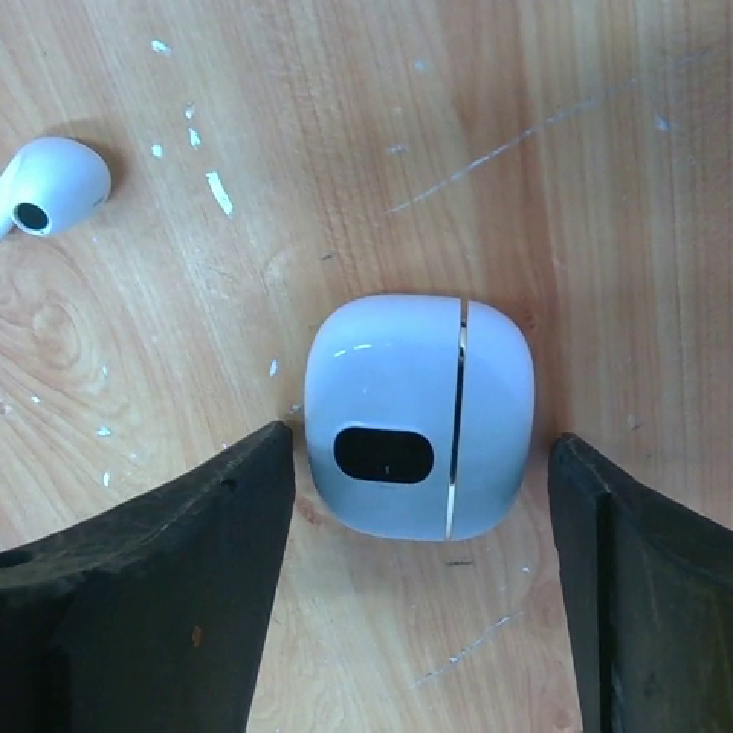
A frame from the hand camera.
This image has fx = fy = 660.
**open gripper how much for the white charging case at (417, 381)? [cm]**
Around 4.4 cm across.

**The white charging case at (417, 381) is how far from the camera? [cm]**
The camera is 11.9 cm from the white charging case at (417, 381).

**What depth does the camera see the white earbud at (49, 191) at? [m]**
Depth: 0.111 m.

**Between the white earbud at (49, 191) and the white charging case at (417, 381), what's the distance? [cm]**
My estimate is 7.1 cm.

